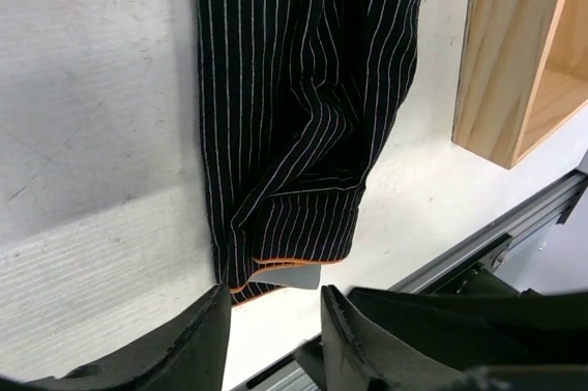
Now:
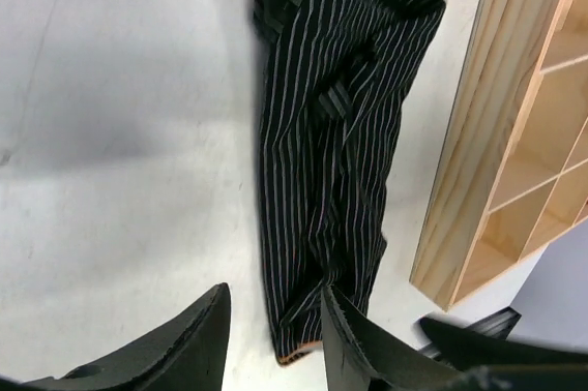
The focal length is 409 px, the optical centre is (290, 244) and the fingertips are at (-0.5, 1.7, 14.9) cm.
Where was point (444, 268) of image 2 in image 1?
[501, 105]
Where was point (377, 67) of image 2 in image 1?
out of view
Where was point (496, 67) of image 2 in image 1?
out of view
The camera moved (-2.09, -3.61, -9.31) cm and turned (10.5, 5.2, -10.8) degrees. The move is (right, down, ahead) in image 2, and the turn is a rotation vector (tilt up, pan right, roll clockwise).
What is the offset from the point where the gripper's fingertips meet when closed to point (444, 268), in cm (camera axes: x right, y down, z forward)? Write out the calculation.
In image 1: (501, 105)
Lens distortion: small
With the camera's turn undone = (501, 105) rotated by (-10.5, -5.2, 10.8) degrees = (463, 223)
Parallax in y = 223 - 268 = -45 px
Pixels from centre = 223 - 244 = -21 px
Depth = (focal length * move down - pixels from centre * move ahead) / parallax = (409 * (-3.61) - (-21) * (-9.31)) / (-45) = (-1476.49 - 195.51) / (-45) = -1672 / (-45) = 37.2 cm
Right of the camera = (x - centre x) * depth / focal length = (444 - 290) * 37.2 / 409 = 14.0 cm
Down from the camera = (y - centre y) * depth / focal length = (268 - 244) * 37.2 / 409 = 2.2 cm
Offset = (right, down, depth) - fingertips = (14.0, 2.2, 37.2) - (-0.5, 1.7, 14.9) = (14.5, 0.5, 22.3) cm
Between the fingers? no
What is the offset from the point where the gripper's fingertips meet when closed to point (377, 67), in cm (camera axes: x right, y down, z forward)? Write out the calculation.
In image 1: out of view, so can't triangulate
Estimated depth ~ 20.5 cm
Right of the camera = (x - centre x) * depth / focal length = (377 - 290) * 20.5 / 409 = 4.4 cm
Down from the camera = (y - centre y) * depth / focal length = (67 - 244) * 20.5 / 409 = -8.9 cm
Offset = (right, down, depth) - fingertips = (4.4, -8.9, 20.5) - (-0.5, 1.7, 14.9) = (4.9, -10.6, 5.6) cm
Between the fingers? no
